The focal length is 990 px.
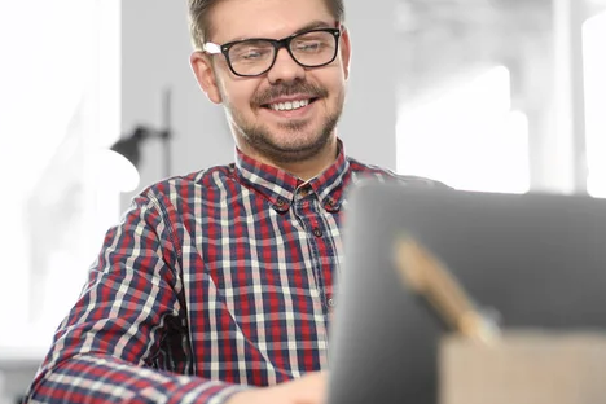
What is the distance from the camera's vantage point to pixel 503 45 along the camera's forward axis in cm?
488

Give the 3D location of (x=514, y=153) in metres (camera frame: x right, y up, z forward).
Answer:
(1.03, 0.24, 4.82)

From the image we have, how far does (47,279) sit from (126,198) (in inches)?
21.6

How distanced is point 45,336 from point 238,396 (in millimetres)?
3305

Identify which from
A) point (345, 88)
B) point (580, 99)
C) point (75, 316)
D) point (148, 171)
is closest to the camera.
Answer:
point (75, 316)

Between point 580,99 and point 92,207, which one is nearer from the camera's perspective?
point 92,207

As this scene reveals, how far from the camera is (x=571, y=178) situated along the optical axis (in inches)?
190

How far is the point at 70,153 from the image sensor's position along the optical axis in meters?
4.16

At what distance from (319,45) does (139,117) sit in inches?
97.7

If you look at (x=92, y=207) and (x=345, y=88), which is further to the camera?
(x=92, y=207)

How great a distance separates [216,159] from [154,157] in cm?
25

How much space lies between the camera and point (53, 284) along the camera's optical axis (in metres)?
4.07

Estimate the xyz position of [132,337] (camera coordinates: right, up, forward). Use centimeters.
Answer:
(-21, -17, 123)

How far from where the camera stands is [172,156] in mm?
3918

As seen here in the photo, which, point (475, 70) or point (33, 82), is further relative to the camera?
point (475, 70)

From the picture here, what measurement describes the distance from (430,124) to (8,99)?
194cm

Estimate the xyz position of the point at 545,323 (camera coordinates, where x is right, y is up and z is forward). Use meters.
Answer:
(0.15, -0.07, 0.61)

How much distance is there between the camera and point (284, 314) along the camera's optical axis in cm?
139

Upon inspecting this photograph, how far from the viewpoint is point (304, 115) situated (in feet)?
4.94

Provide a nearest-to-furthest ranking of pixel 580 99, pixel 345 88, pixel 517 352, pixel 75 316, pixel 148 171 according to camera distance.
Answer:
pixel 517 352, pixel 75 316, pixel 345 88, pixel 148 171, pixel 580 99

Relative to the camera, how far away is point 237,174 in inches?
61.7

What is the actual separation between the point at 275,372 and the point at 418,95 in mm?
3550

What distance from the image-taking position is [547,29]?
4.95 metres
